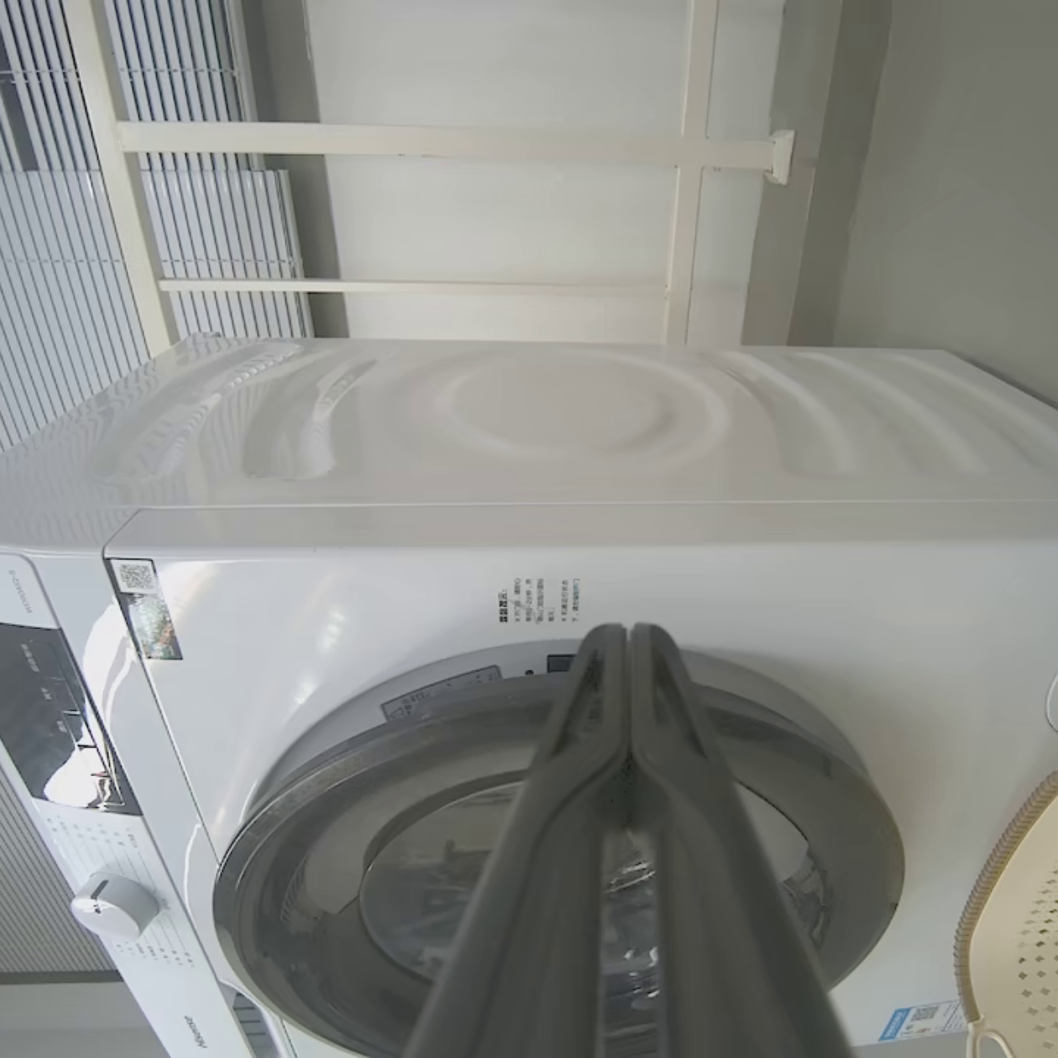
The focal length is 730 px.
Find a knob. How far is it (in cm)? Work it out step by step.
Pixel: (110, 905)
Edges: (78, 889), (147, 923)
Apparent size = sqrt((147 - 78)^2 + (923 - 889)^2) = 77 px
Physical size: about 5.6 cm
Depth = focal length * physical size / apparent size = 730 * 5.6 / 77 = 53.1 cm
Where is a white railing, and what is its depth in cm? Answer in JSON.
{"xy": [685, 152], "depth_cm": 112.4}
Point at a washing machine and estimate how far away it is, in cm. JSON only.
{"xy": [266, 585], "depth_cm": 40.5}
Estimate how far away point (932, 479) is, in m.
0.51
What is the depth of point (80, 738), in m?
0.48
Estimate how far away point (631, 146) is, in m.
1.10
